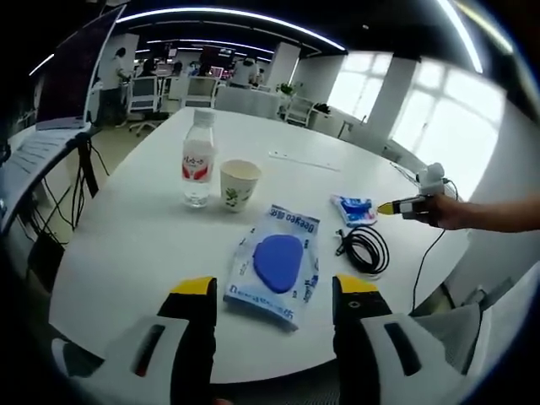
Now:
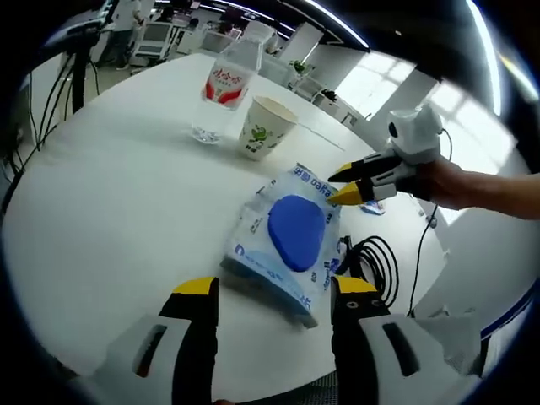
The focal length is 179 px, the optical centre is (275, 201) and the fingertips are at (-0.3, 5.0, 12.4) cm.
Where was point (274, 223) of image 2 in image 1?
[258, 262]
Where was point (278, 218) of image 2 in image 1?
[260, 258]
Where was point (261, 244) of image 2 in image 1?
[249, 280]
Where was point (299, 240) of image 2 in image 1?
[280, 268]
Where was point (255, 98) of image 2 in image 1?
[221, 168]
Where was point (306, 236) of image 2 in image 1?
[286, 264]
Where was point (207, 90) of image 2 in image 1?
[184, 172]
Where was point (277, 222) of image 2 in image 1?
[260, 261]
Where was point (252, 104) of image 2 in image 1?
[220, 173]
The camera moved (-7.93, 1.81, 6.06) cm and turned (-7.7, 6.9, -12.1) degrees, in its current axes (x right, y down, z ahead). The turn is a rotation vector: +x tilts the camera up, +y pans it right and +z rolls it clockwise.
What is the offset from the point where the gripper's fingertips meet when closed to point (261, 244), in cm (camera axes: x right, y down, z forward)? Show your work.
In image 1: (249, 280)
Lens distortion: too large to triangulate
Depth by eye: about 15.9 cm
Right of the camera = (x - centre x) * depth / focal length = (261 - 275) * 15.9 / 179 = -1.2 cm
Down from the camera = (y - centre y) * depth / focal length = (244 - 201) * 15.9 / 179 = 3.8 cm
From the fingertips = (right, down, depth) - fingertips = (-1.2, 3.8, 15.9) - (-0.3, 5.0, 12.4) = (-0.9, -1.2, 3.5) cm
Between the fingers? no
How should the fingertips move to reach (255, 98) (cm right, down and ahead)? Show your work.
In image 1: (221, 168)
Lens distortion: large, but it mostly cancels out here
With the camera's turn undone = (221, 168) rotated by (7.7, -6.9, 12.1) degrees = (206, 126)
Disparity in x = 206 - 255 = -49 px
Pixels from centre = 206 - 275 = -69 px
Depth = (focal length * move right - pixels from centre * move ahead) / disparity = (179 * (-7.93) - (-69) * 6.06) / (-49) = (-1419.47 - (-418.14)) / (-49) = -1001.33 / (-49) = 20.4 cm
Right of the camera: about -2.6 cm
Down from the camera: about -13.5 cm
From the fingertips = (right, down, depth) - fingertips = (-2.6, -13.5, 20.4) - (-0.3, 5.0, 12.4) = (-2.3, -18.5, 8.0) cm
Between the fingers? no
